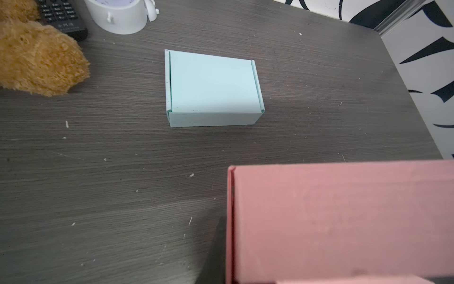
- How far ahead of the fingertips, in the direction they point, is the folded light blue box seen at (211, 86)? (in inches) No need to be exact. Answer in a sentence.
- In the gripper's forward direction, the gap from the tips to the folded light blue box seen at (211, 86) measures 8 in.
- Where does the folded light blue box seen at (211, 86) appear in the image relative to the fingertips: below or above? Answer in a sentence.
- The folded light blue box seen at (211, 86) appears above the fingertips in the image.
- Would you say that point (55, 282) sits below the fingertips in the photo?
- Yes.
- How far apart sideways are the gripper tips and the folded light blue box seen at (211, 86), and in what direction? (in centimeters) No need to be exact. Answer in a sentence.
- I need to move sideways to line up with the folded light blue box seen at (211, 86), and the move is 3 cm to the left.
